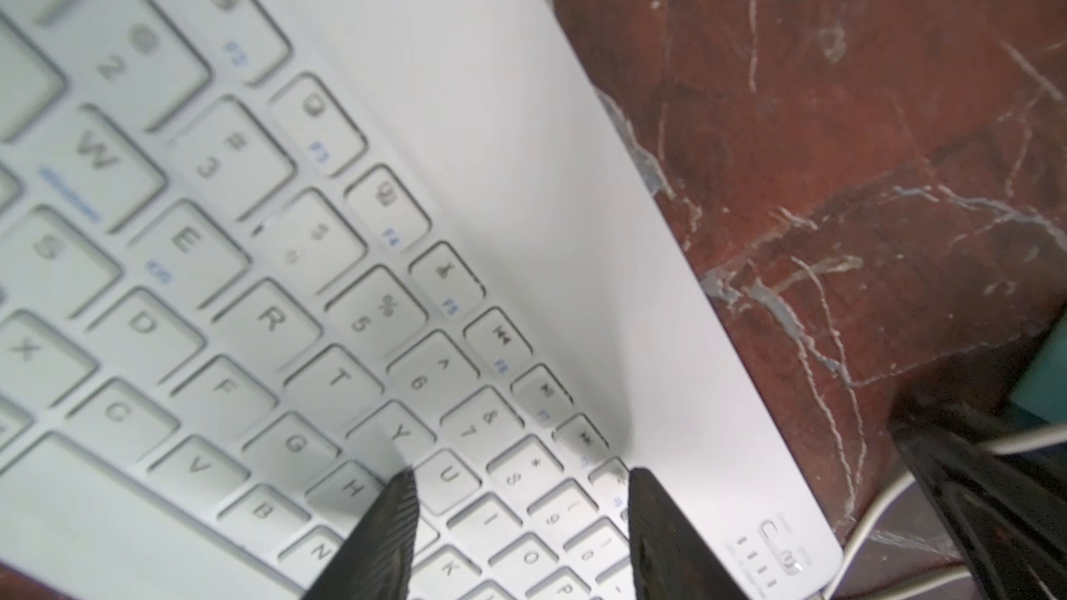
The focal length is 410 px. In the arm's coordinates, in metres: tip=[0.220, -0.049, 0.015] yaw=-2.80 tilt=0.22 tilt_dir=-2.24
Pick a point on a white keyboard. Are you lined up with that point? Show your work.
White keyboard: at (222, 322)
Going straight down, the gripper lands at: (518, 475)
Gap right in the image ≈ -0.054 m
Gap up in the image ≈ 0.044 m
Image right, in the arm's axes = (cos(yaw), sin(yaw)) = (cos(-2.80), sin(-2.80)) = (-0.942, -0.335)
Image up, in the arm's axes = (-sin(yaw), cos(yaw)) = (0.335, -0.942)
Move = gap right · image right + gap up · image up = -0.054 · (-0.942, -0.335) + 0.044 · (0.335, -0.942) = (0.066, -0.023) m
Goal = tip + move = (0.220, -0.049) + (0.066, -0.023) = (0.286, -0.072) m
Distance to move = √(0.066² + (-0.023)²) = 0.070 m
Lined up (within 0.02 m)? 0.070 ≥ 0.02, so no
